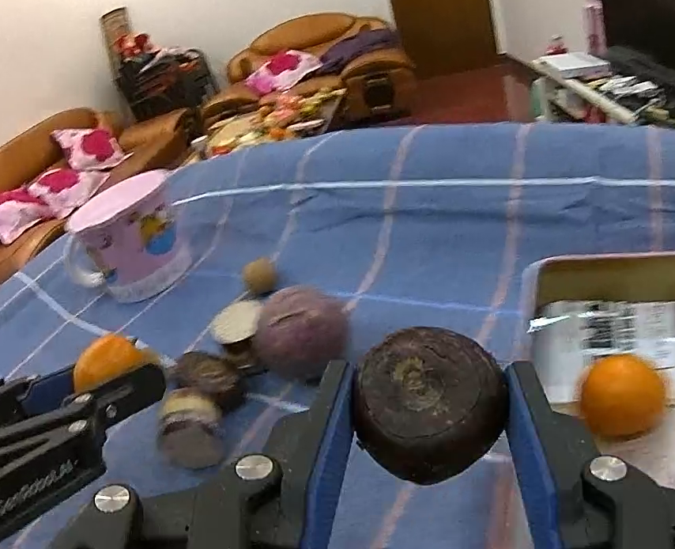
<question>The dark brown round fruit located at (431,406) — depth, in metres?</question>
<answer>I'd say 0.11 m.</answer>
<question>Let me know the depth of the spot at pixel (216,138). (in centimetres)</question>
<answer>222 cm from the camera.</answer>
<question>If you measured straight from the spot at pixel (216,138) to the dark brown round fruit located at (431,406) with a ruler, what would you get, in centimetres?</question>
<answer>It's about 230 cm.</answer>
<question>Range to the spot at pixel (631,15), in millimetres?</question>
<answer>1371 mm, roughly.</answer>
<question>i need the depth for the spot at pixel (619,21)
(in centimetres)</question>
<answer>That's 148 cm.</answer>
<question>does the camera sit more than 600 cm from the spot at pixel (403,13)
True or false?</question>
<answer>False.</answer>
